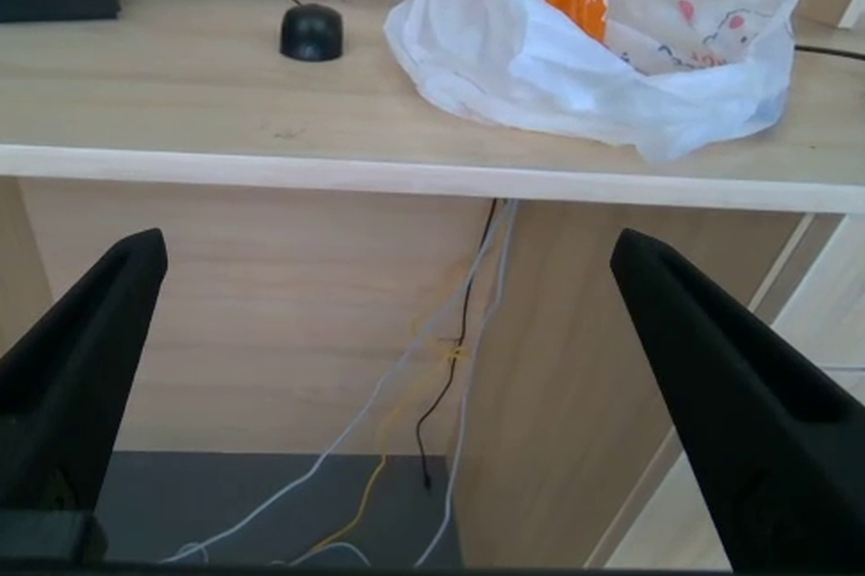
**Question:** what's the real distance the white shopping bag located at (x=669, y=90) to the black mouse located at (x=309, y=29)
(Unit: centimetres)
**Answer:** 26.6

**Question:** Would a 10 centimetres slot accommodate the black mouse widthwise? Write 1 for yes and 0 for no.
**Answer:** 1

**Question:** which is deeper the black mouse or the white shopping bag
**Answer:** black mouse

